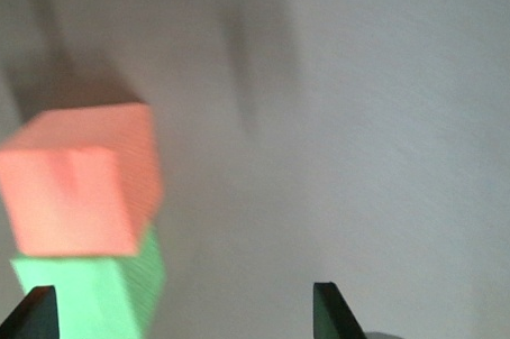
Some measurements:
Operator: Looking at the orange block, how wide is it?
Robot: about 84 millimetres
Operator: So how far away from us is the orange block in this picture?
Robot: about 201 millimetres
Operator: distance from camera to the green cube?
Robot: about 231 millimetres
